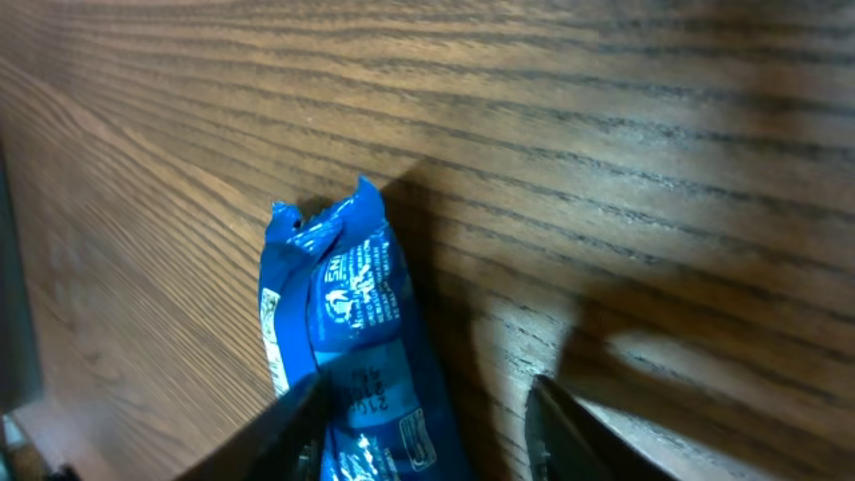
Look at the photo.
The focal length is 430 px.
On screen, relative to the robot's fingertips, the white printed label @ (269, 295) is higher.
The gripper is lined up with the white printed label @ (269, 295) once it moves 37 mm to the left and 15 mm up.
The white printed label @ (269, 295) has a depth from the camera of 104 mm.
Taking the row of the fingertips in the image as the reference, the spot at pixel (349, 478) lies below it.
